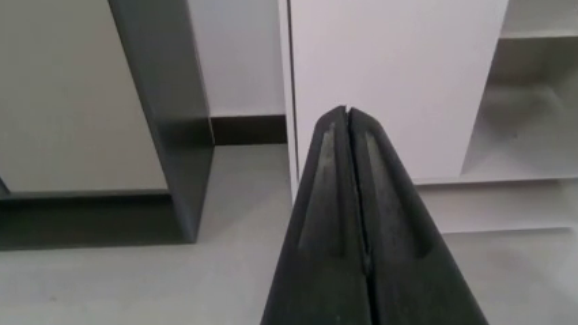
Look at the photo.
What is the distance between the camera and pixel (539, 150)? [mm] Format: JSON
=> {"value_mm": 686}
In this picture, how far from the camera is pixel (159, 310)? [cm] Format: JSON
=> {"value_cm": 67.1}
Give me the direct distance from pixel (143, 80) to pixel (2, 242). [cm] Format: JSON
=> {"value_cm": 42.6}
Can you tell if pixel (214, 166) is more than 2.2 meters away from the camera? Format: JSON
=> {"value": false}
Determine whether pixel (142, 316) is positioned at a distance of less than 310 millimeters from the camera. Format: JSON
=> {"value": false}
